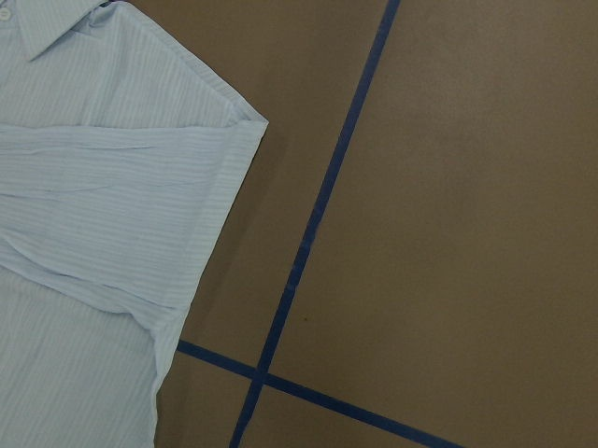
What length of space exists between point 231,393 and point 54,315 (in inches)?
6.62

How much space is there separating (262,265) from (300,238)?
4.0 centimetres

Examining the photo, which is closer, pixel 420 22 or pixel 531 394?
pixel 531 394

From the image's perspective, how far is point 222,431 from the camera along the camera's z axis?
0.36m

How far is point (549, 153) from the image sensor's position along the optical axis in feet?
1.18

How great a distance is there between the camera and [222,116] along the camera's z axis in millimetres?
383

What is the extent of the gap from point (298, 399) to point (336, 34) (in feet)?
1.04

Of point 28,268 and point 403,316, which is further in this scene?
point 28,268

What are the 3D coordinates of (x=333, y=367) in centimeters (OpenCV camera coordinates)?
(2.7, 11.9, 35.6)

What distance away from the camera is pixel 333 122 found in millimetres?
378

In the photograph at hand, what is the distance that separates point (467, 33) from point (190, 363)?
37.3 centimetres

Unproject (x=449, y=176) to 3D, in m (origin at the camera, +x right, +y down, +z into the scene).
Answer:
(0.126, -0.039, 0.365)

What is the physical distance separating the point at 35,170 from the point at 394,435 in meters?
0.39

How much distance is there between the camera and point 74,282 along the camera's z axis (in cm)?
37.5

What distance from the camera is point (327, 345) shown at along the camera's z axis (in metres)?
0.36

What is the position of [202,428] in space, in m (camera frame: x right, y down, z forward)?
(-0.081, 0.171, 0.358)

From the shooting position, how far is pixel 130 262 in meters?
0.37

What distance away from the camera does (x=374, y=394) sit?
0.35m

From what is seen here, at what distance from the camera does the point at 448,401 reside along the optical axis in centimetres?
34.6

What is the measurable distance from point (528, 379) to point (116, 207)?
14.67 inches

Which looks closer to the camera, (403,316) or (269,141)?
(403,316)
